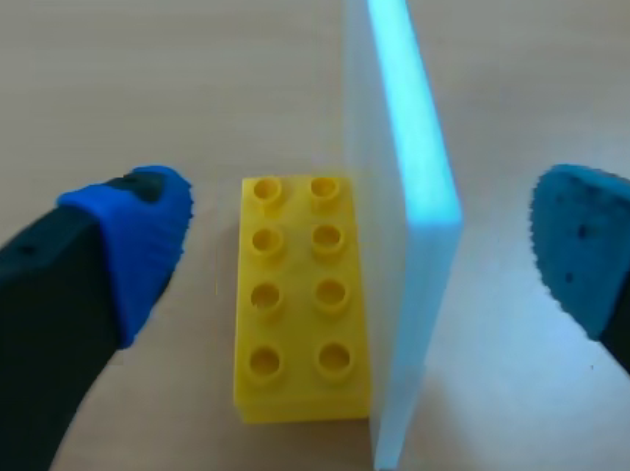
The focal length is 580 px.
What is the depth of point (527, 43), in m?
0.234
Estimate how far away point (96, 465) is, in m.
0.142
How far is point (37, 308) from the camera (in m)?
0.080
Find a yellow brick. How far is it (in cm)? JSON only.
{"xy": [300, 294], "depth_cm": 14.3}
